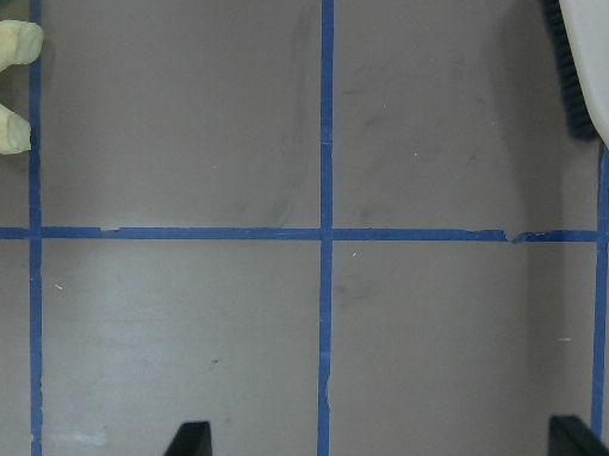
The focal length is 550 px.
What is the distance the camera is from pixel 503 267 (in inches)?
18.22

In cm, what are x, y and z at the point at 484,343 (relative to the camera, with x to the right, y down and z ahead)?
(15.4, 9.9, 46.5)

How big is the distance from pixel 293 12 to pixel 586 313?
35.6cm

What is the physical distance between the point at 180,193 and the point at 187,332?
0.118m

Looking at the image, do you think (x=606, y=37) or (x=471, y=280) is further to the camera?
(x=471, y=280)

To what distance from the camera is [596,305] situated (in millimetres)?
461

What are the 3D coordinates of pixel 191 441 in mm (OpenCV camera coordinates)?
(-27, 51, 133)

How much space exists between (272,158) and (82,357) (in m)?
0.232

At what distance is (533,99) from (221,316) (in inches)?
12.64

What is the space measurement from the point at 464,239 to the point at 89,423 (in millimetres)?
354

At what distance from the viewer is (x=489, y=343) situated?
1.527 feet

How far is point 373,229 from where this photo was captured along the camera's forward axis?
1.527 feet

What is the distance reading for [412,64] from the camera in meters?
0.460

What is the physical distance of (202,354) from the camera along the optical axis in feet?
1.556

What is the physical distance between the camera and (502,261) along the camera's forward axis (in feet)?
1.517

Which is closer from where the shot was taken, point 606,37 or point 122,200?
point 606,37

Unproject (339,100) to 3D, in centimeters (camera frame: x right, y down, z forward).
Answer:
(2.9, -10.7, 46.3)

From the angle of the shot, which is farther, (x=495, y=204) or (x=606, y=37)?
(x=495, y=204)

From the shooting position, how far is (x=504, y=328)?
0.464 m

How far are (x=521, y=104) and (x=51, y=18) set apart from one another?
39.7 centimetres

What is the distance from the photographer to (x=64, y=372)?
1.570 ft
